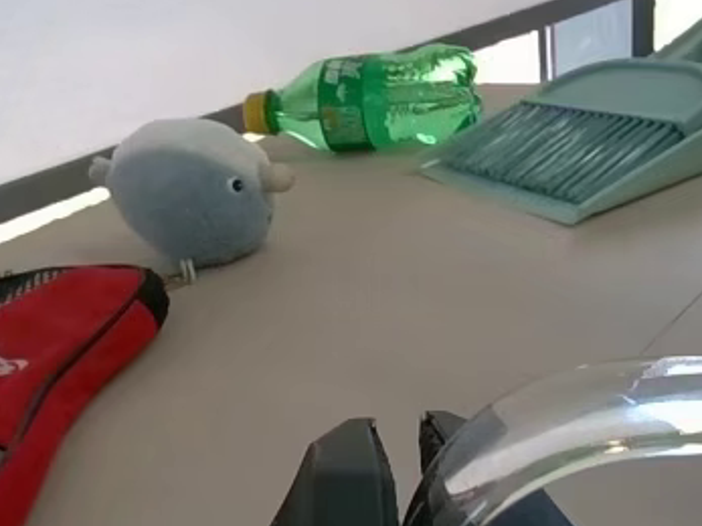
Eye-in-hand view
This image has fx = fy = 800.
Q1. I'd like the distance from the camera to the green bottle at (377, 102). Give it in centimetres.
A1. 53cm

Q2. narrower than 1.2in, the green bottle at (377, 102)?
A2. No

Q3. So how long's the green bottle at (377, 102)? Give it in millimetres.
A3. 163mm

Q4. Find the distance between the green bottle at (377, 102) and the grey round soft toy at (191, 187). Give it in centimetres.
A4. 20cm

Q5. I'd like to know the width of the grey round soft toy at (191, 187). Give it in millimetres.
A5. 82mm

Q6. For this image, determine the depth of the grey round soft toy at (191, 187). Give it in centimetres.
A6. 38cm

